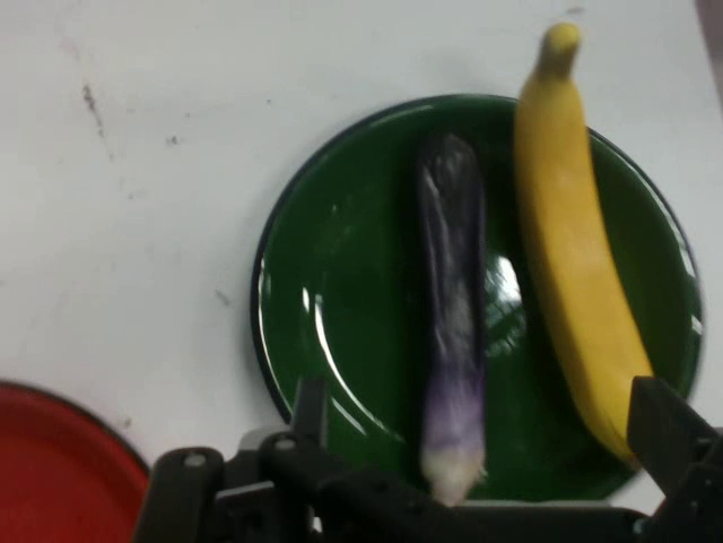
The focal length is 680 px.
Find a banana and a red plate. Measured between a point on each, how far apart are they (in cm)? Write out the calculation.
Banana: pixel (581, 294), depth ≈ 33.0 cm
Red plate: pixel (73, 481), depth ≈ 33.4 cm
Gap in the image plane ≈ 26.1 cm
Depth gap = 33.4 − 33.0 = 0.4 cm
Distance = √(gap in the image plane² + depth gap²) = √(26.1² + 0.4²) = 26.1 cm
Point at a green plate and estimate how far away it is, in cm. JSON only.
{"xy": [340, 299], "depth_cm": 37.3}
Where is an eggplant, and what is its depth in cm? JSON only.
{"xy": [450, 195], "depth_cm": 35.3}
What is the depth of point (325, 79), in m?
0.421
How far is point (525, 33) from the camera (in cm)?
42.8
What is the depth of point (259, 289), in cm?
35.4
